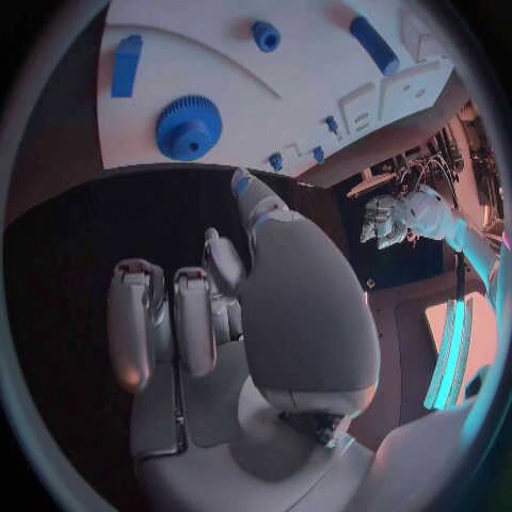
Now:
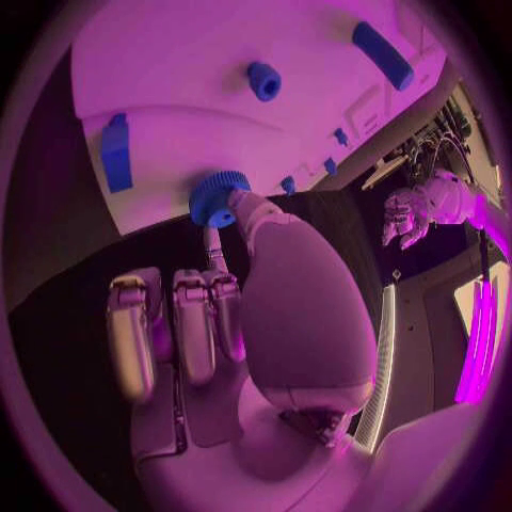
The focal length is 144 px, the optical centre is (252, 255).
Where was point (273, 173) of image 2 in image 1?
[263, 143]
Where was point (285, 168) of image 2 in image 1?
[275, 141]
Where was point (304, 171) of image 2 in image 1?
[293, 151]
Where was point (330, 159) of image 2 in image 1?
[319, 147]
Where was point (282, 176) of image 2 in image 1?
[271, 150]
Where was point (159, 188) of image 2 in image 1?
[151, 121]
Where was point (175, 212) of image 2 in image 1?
[161, 158]
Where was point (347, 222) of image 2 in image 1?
[328, 224]
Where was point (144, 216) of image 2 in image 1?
[131, 152]
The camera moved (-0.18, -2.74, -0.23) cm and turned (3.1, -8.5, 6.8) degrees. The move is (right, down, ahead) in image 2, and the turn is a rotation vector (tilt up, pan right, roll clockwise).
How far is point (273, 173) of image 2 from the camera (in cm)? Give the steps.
In image 1: (263, 143)
Lens distortion: too large to triangulate
Estimated depth ≈ 18.3 cm
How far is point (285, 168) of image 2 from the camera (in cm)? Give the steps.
In image 1: (275, 141)
Lens distortion: too large to triangulate
Estimated depth ≈ 18.4 cm
